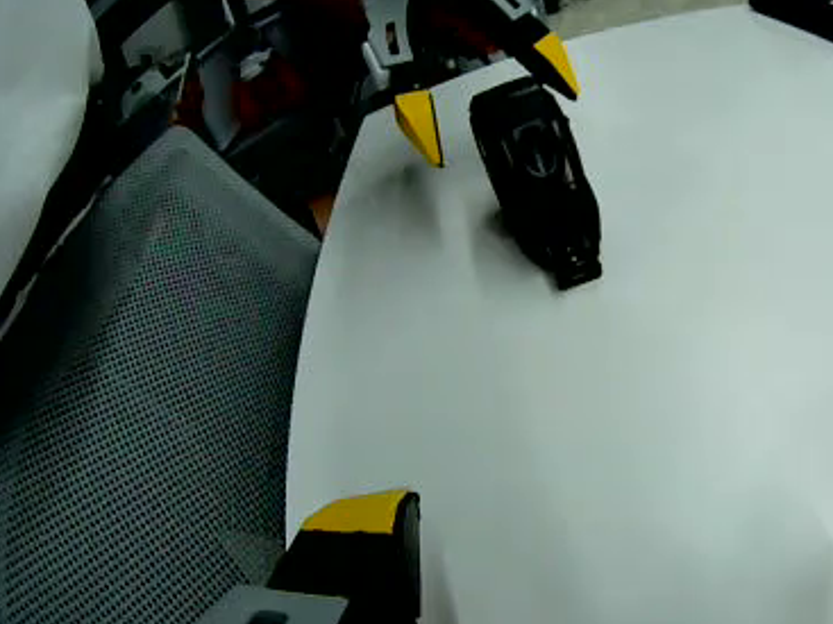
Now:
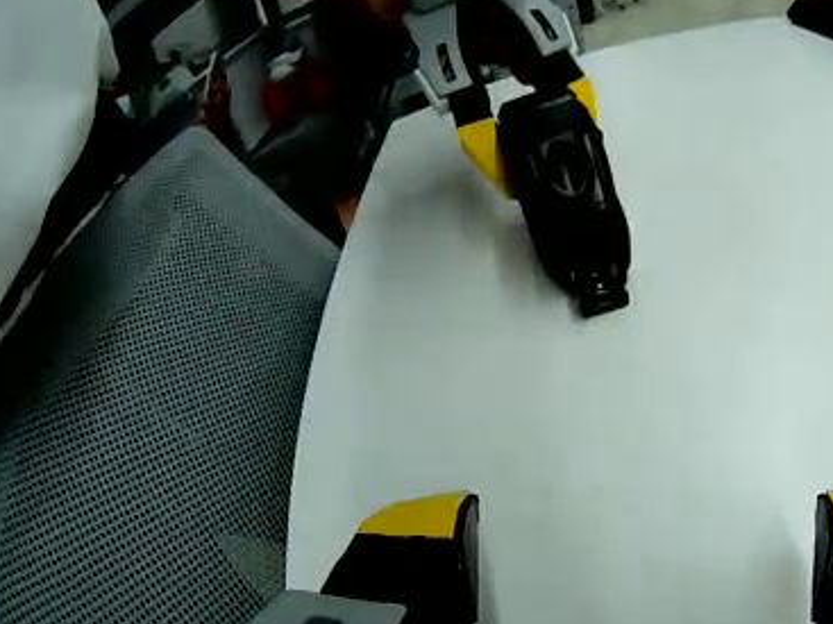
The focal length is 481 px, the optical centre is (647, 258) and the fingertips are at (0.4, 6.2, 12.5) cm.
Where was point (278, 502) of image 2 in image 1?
[273, 495]
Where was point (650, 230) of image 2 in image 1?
[620, 210]
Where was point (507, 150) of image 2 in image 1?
[481, 138]
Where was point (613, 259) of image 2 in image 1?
[585, 234]
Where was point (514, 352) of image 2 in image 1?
[491, 332]
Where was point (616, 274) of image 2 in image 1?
[589, 246]
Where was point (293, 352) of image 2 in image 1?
[280, 344]
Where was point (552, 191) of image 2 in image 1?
[525, 173]
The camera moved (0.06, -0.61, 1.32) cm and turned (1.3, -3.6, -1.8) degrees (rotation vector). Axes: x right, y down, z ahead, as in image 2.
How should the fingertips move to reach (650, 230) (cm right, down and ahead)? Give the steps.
In image 1: (620, 210)
Lens distortion: small
With the camera's turn undone = (620, 210) rotated by (-1.3, 3.6, 1.8) degrees = (652, 221)
Parallax in y = 221 - 230 = -9 px, too small to triangulate
Depth ≈ 26.3 cm
Right of the camera = (x - centre x) · depth / focal length = (650 - 647) · 26.3 / 481 = 0.2 cm
Down from the camera = (y - centre y) · depth / focal length = (230 - 258) · 26.3 / 481 = -1.5 cm
Offset = (right, down, depth) - fingertips = (0.2, -1.5, 26.3) - (0.4, 6.2, 12.5) = (-0.2, -7.7, 13.8) cm
Would the fingertips close on that exact spot? no
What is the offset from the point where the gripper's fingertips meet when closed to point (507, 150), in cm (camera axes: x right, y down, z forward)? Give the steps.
In image 1: (481, 138)
Lens distortion: too large to triangulate
Depth ≈ 22.5 cm
Right of the camera ≈ -6.9 cm
Down from the camera ≈ -5.3 cm
Offset = (right, down, depth) - fingertips = (-6.9, -5.3, 22.5) - (0.4, 6.2, 12.5) = (-7.3, -11.5, 10.0) cm
Would the fingertips close on that exact spot? no
